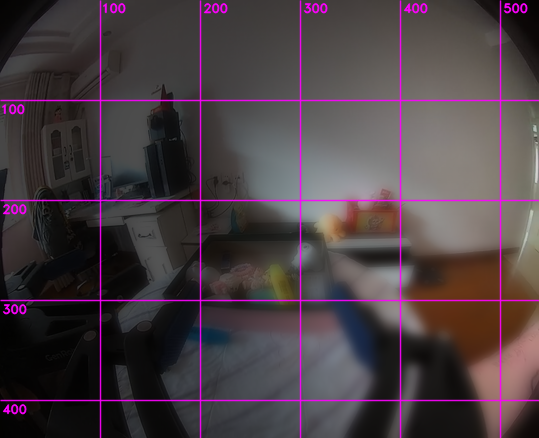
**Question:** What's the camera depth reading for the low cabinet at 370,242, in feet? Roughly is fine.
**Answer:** 4

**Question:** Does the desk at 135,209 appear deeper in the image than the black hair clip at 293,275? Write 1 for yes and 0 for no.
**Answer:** 1

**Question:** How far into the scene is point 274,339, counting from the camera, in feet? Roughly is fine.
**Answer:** 1

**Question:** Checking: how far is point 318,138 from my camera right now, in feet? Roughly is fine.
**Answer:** 4

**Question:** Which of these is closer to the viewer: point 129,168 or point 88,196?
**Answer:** point 129,168

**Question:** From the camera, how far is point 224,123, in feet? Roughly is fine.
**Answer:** 4

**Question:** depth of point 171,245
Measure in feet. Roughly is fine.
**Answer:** 4

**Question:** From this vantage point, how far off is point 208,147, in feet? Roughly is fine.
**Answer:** 5

